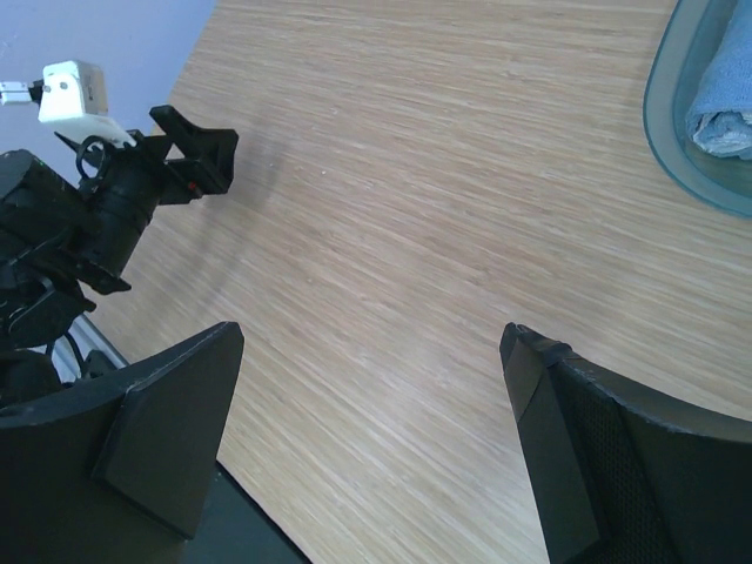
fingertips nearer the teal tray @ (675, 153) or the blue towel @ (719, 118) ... The teal tray.
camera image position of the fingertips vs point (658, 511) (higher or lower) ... Higher.
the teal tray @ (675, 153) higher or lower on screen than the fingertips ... Higher.
